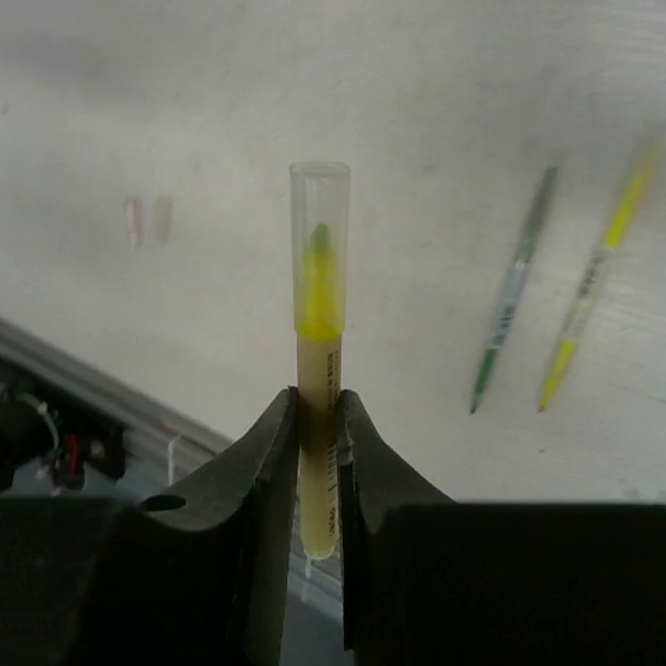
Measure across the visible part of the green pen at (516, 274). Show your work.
Physical size ≈ 13.7 cm
Endpoints: (471, 413), (553, 166)
Size in the image = sqrt((553 - 471)^2 + (413 - 166)^2) = 260 px
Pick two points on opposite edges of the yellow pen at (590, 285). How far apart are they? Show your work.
Physical size ≈ 13.8 cm
Endpoints: (538, 406), (654, 141)
Size in the image = sqrt((654 - 538)^2 + (406 - 141)^2) = 289 px
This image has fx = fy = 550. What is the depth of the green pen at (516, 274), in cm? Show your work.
Depth = focal length * physical size / size in the image = 550 * 13.7 / 260 = 29.0 cm
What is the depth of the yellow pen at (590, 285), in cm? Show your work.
Depth = focal length * physical size / size in the image = 550 * 13.8 / 289 = 26.3 cm
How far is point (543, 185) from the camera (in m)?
0.251
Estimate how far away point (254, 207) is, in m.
0.339
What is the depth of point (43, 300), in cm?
49.4
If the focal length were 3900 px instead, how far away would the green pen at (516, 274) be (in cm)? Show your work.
Depth = focal length * physical size / size in the image = 3900 * 13.7 / 260 = 205.5 cm
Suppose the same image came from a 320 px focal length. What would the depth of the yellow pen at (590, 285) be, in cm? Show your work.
Depth = focal length * physical size / size in the image = 320 * 13.8 / 289 = 15.3 cm
